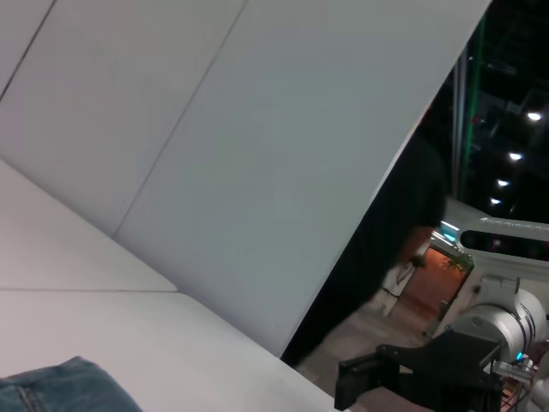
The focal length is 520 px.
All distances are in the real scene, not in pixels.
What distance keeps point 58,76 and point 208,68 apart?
326 millimetres

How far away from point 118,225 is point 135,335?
0.413 m

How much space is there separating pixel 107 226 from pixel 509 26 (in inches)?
152.13

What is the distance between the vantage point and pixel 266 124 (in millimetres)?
913

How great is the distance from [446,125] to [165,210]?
4476mm

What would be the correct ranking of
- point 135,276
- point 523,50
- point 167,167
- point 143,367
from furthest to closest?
point 523,50 → point 167,167 → point 135,276 → point 143,367

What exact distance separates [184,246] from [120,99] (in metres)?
0.320

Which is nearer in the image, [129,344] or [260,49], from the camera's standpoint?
[129,344]

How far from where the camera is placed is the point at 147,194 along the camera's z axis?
971mm

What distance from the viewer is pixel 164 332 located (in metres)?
0.663

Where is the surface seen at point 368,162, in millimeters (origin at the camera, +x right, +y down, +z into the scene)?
(163, -76, 854)

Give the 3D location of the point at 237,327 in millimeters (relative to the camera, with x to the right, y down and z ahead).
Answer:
(-53, 201, 884)

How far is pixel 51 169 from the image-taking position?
104.4cm

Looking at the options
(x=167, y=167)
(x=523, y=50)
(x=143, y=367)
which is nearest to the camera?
(x=143, y=367)

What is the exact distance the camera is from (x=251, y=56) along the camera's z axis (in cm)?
93.6

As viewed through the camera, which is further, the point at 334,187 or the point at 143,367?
the point at 334,187

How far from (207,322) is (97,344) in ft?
0.925

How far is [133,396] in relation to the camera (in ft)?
1.557

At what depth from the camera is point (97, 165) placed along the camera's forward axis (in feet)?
3.324

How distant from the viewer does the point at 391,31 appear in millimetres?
866

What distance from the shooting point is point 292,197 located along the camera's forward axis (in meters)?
0.883

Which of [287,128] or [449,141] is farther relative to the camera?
[449,141]

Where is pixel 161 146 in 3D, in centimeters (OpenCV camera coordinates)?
(-19.9, -11.7, 97.3)
